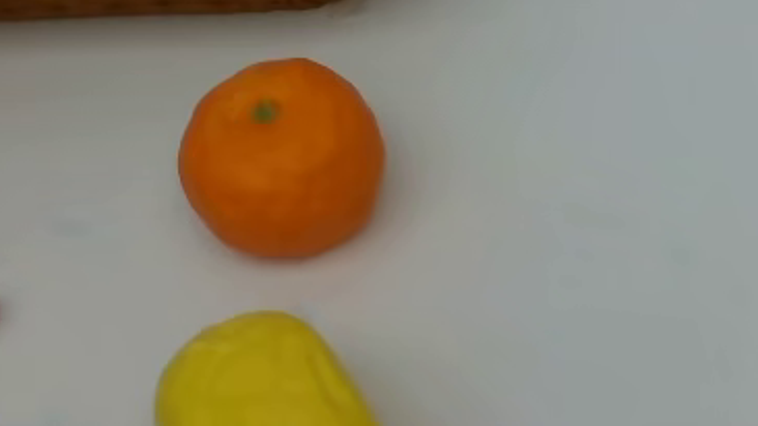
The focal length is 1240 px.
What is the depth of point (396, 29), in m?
0.533
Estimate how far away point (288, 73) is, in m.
0.436
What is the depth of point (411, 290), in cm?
44.0
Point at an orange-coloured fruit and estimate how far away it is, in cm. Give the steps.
Location: (282, 154)
Edges: (192, 206), (372, 116)
Size in the image = √((372 - 192)² + (206 - 116)²) = 201 px
Real size ≈ 6.9 cm
Depth = focal length × real size / size in the image = 1240 × 6.9 / 201 = 42.6 cm
